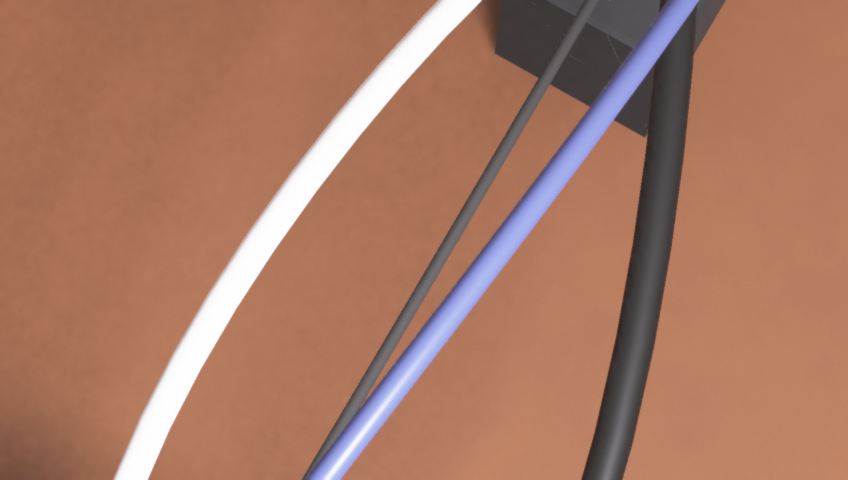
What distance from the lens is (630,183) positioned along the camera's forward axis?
0.854m

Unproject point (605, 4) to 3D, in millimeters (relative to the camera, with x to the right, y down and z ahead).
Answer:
(62, -81, 785)

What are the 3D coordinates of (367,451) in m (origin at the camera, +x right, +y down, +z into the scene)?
(-0.020, 0.076, 0.826)

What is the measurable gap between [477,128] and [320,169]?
22.0 centimetres

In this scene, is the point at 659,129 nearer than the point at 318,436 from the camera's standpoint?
Yes

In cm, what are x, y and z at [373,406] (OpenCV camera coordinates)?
(-1.1, 3.7, 51.1)

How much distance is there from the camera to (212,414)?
0.828 meters

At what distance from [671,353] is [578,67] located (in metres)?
0.110

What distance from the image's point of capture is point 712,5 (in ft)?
2.649

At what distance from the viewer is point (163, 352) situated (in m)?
0.833

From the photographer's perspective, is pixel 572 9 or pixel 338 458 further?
pixel 572 9

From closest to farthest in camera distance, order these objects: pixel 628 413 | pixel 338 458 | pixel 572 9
pixel 338 458 → pixel 628 413 → pixel 572 9

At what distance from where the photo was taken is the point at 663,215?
2.086 feet

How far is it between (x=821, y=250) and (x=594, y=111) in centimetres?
33.1

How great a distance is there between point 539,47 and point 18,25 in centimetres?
19.8

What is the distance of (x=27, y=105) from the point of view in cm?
85.7

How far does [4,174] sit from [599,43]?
228 millimetres

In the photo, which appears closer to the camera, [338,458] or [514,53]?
[338,458]

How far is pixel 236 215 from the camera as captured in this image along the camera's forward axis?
84.7 cm

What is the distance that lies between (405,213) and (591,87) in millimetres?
83

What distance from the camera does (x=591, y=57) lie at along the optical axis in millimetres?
813

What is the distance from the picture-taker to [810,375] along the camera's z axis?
837mm

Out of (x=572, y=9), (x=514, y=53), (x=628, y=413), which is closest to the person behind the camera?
(x=628, y=413)
